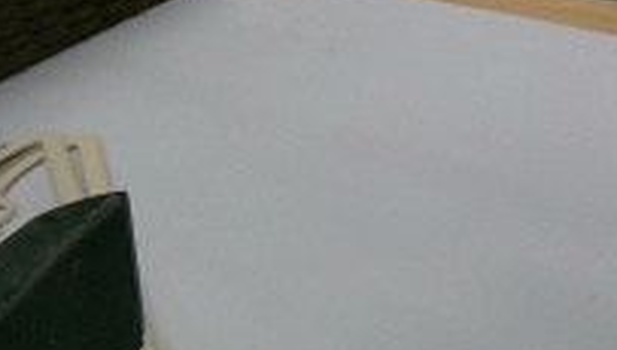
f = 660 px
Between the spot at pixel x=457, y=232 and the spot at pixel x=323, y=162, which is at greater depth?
spot at pixel x=323, y=162

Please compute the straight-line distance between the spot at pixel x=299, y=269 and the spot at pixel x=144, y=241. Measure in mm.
83

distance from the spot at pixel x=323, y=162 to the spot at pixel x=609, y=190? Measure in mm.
148

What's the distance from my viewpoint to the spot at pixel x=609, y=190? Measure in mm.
305

